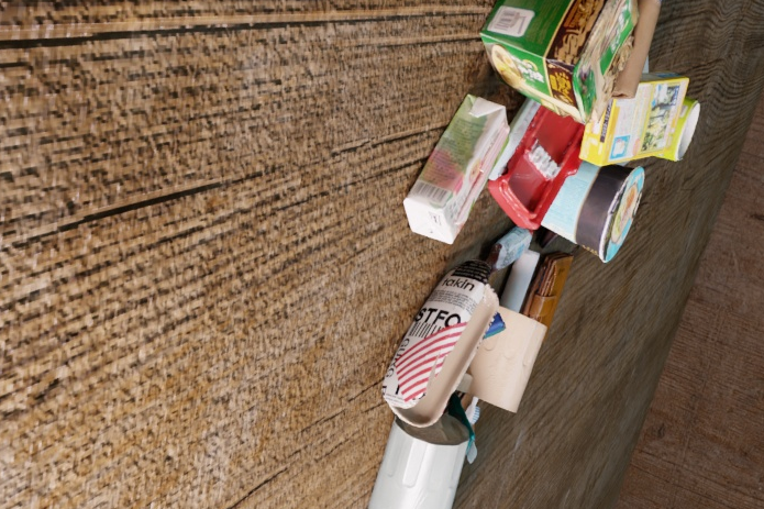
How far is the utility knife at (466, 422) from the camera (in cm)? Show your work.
Edge pixels: (452, 394), (475, 458)
True size across the line of sight: about 7.3 cm
Apparent size = sqrt((475 - 452)^2 + (458 - 394)^2) = 68 px
Focal length: about 1010 px
Distance from the camera = focal length * true size / apparent size = 1010 * 7.3 / 68 = 108.4 cm
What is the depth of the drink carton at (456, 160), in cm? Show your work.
Edge pixels: (495, 102), (420, 235)
True size across the line of sight: about 13.1 cm
Apparent size = sqrt((495 - 420)^2 + (235 - 102)^2) = 153 px
Distance from the camera = focal length * true size / apparent size = 1010 * 13.1 / 153 = 86.5 cm
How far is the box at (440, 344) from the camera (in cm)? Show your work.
Edge pixels: (485, 262), (398, 417)
True size across the line of sight: about 17.1 cm
Apparent size = sqrt((485 - 398)^2 + (417 - 262)^2) = 178 px
Distance from the camera = focal length * true size / apparent size = 1010 * 17.1 / 178 = 97.0 cm
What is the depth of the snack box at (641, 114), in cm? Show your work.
Edge pixels: (584, 131), (679, 131)
True size across the line of sight: about 10.0 cm
Apparent size = 679 - 584 = 95 px
Distance from the camera = focal length * true size / apparent size = 1010 * 10.0 / 95 = 106.3 cm
